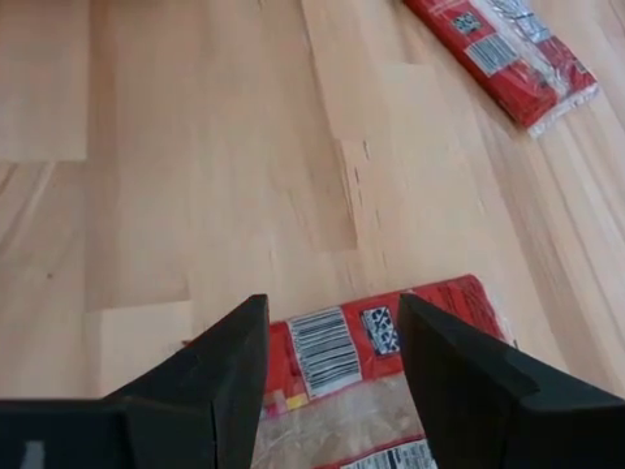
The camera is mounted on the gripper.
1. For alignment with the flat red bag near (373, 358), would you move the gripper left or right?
Right
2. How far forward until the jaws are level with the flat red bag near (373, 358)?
6.7 cm
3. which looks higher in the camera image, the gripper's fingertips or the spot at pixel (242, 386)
The gripper's fingertips
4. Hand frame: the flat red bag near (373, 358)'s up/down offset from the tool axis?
6.6 cm down
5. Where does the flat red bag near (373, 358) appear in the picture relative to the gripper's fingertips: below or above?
Below
